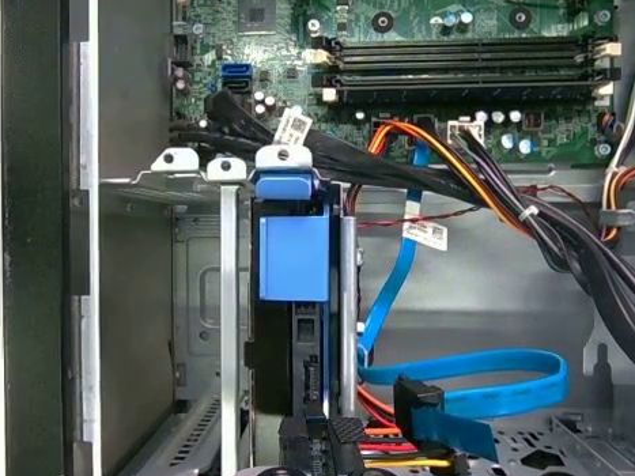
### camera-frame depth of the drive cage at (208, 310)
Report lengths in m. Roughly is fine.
0.32 meters.

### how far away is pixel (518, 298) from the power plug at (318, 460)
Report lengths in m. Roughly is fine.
0.22 meters.

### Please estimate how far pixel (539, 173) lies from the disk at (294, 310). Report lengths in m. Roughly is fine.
0.20 meters.

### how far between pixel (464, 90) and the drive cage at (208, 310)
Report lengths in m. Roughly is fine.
0.19 meters.

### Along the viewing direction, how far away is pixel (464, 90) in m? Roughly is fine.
0.29 meters.

